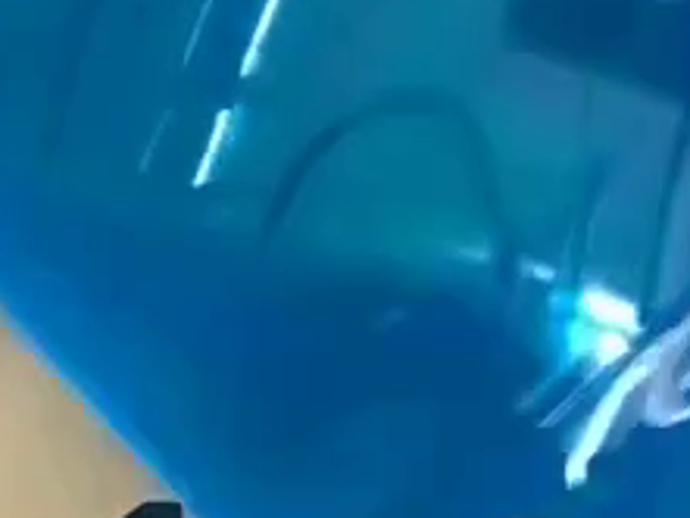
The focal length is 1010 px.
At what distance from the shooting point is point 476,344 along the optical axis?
179mm

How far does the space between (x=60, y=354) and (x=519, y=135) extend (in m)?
0.090

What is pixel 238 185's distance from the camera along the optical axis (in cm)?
17.8

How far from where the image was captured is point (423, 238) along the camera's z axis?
0.592ft

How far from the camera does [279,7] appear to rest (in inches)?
7.22

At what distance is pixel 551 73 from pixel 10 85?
0.312ft

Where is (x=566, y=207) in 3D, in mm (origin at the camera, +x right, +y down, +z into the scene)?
(38, -9, 184)

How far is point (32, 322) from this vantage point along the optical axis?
17.6cm

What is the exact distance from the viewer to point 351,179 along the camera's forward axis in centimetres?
18.1

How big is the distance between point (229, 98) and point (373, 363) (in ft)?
0.173

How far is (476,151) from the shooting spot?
184 mm

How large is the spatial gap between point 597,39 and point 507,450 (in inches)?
2.97

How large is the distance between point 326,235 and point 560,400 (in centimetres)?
5.0

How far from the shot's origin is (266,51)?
18.2 cm

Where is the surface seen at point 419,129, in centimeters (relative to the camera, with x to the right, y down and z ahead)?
(1.3, -2.2, 18.3)

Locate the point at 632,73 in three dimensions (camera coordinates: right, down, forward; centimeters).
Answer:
(5.0, -3.2, 19.0)

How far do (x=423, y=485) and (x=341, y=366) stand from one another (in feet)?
0.083

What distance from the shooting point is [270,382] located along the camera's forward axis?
0.574 feet
